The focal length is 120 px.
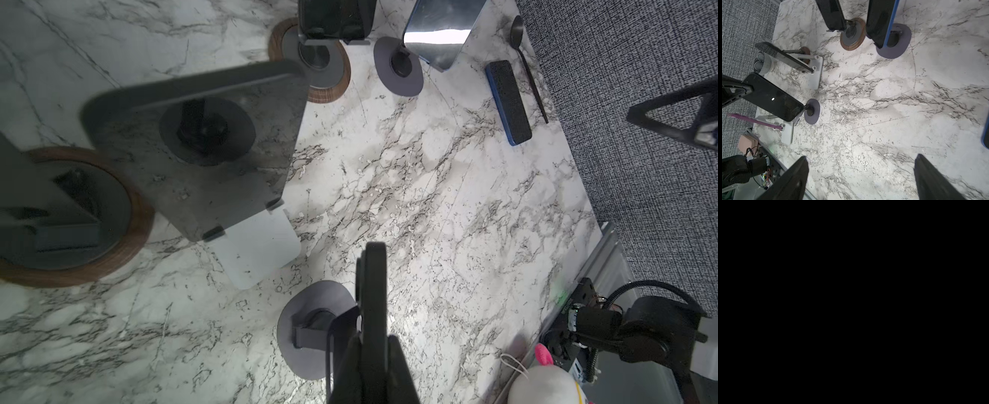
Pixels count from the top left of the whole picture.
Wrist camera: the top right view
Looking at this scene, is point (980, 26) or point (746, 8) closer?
point (980, 26)

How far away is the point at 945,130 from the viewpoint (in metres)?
0.223

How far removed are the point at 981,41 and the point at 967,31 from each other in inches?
1.12

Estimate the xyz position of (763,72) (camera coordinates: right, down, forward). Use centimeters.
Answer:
(-44.1, -12.7, 58.5)

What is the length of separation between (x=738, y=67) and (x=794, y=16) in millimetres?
405

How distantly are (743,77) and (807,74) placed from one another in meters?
0.478

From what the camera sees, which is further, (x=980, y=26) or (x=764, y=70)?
(x=764, y=70)

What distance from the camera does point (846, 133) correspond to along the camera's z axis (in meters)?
0.343

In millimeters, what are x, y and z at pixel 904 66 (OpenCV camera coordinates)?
(111, -71, 272)

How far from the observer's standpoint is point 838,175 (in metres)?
0.346

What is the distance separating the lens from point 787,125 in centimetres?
48.8

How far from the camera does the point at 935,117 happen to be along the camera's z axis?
233 millimetres

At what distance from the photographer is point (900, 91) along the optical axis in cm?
27.2

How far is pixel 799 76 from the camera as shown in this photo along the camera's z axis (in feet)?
1.616

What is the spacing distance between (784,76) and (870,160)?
51.1cm

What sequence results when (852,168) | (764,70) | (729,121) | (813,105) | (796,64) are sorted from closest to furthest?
(852,168), (796,64), (813,105), (764,70), (729,121)

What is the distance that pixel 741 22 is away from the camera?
2.039 feet

